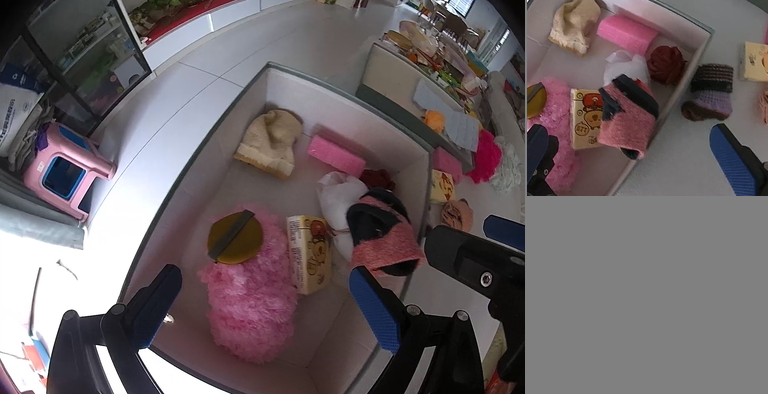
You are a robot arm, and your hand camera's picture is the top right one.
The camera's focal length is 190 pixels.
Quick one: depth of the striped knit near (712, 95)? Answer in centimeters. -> I'd estimate 21.1 cm.
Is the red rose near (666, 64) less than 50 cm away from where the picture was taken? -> yes
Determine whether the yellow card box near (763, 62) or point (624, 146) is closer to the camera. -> The nearer one is point (624, 146).
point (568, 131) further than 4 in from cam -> yes
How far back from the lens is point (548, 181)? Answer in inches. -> The depth is 8.2 in.
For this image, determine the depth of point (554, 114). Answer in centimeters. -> About 21.2 cm from the camera.
